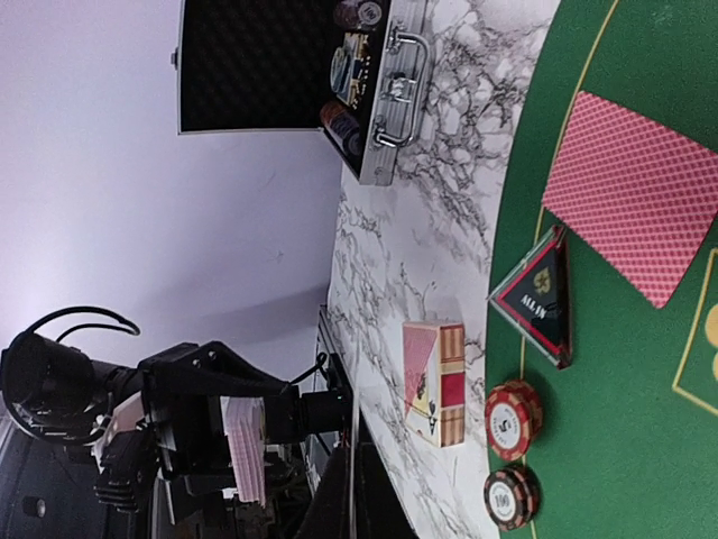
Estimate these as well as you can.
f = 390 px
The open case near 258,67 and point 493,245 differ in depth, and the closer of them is point 493,245.
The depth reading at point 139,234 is 22.1 inches.
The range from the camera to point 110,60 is 16.9 inches.
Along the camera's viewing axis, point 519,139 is 7.8 inches out.
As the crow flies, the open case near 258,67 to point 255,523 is 137.3 inches.
